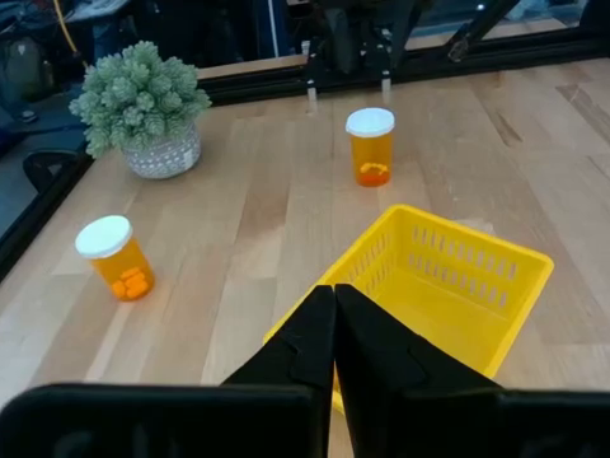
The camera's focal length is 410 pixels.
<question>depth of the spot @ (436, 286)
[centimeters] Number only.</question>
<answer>31.5</answer>
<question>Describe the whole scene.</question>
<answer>A light wooden tabletop holds an empty yellow plastic basket, two orange pill bottles with white lids, and a green plant in a pale textured pot. Black gripper fingers reach in from the bottom edge, in front of the basket. Dark robot-like equipment and black rails are visible along the far edge of the table.</answer>
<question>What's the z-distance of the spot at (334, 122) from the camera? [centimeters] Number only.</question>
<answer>53.5</answer>
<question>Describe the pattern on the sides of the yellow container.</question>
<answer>Rows of narrow vertical slots</answer>
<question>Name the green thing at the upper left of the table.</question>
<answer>A small potted plant</answer>
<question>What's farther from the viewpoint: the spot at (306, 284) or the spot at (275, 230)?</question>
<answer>spot at (275, 230)</answer>
